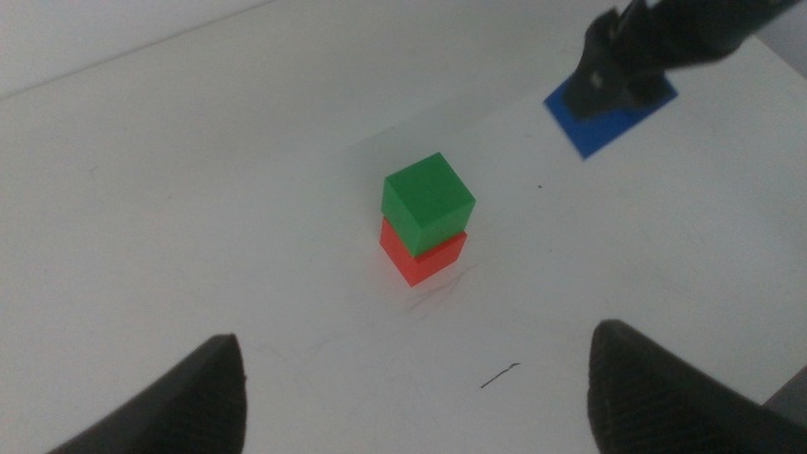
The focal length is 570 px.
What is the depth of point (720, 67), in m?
0.649
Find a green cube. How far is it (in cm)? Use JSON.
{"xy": [426, 199], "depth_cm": 41.1}
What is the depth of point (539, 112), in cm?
60.2
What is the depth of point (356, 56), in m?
0.627
